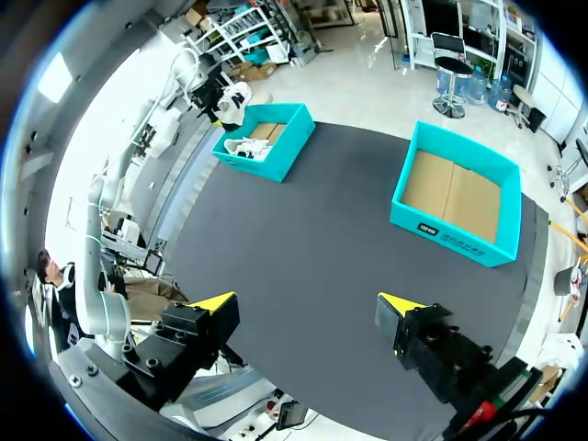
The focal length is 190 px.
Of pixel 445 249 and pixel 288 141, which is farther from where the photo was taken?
pixel 288 141

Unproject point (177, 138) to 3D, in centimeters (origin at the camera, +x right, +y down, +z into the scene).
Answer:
(-125.5, -84.4, 140.0)

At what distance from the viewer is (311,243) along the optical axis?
0.603 meters

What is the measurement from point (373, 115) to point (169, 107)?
3988 millimetres

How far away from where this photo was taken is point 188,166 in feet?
3.797

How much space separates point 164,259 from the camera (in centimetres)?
89.7

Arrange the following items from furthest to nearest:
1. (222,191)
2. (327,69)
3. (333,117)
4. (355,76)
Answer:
(327,69) → (355,76) → (333,117) → (222,191)

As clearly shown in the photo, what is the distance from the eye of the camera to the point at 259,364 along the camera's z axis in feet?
1.752

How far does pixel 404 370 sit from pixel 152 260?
2.280 meters

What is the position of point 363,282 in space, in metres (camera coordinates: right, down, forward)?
(0.154, 0.159, 0.513)

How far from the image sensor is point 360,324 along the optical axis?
47.8 cm

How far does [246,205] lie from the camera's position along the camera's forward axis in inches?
29.66

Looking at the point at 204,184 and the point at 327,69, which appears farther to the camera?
the point at 327,69

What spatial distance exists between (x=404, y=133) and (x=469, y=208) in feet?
4.392

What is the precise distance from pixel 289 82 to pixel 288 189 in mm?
2655

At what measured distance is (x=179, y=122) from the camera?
60.53 inches

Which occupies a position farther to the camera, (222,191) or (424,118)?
(424,118)

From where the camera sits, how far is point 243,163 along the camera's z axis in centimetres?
71.9

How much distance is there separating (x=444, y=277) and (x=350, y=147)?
0.542 m

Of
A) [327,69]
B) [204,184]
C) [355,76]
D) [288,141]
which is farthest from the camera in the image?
[327,69]

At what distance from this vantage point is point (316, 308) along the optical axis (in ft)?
1.760

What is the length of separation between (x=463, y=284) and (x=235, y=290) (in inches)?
29.84

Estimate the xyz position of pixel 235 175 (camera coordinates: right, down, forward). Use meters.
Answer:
(-0.341, -0.235, 0.837)
